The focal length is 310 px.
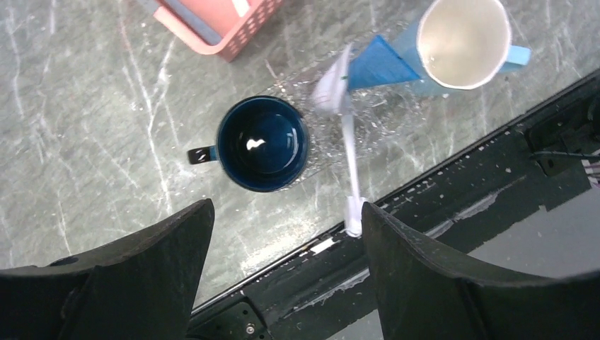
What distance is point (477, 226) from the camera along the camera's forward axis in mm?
395

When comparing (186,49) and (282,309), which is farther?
(282,309)

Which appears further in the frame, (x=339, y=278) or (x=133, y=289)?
(x=339, y=278)

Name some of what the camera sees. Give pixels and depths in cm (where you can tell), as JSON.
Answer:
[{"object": "dark blue mug", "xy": [262, 143], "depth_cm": 36.0}, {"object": "blue toothpaste tube", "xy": [381, 64], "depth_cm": 24.0}, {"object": "light blue mug", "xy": [463, 39], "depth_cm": 30.9}, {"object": "clear bumpy tray", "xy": [321, 146]}]

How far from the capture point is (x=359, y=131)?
37.6 cm

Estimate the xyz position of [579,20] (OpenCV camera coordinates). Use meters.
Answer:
(0.346, -0.187, 0.375)

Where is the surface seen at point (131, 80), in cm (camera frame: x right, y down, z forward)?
(-19.6, -10.7, 35.5)

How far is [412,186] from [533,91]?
0.193 m

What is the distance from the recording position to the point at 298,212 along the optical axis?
38.5cm

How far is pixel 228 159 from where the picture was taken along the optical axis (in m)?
0.299

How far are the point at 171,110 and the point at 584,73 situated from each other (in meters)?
0.516

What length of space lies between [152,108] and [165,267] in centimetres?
31.3

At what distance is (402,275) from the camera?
9.1 centimetres

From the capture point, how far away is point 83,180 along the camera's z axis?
0.366m

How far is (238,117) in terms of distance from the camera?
306 mm

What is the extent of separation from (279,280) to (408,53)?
11.82 inches

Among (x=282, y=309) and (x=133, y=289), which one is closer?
(x=133, y=289)

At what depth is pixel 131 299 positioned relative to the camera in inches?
3.04
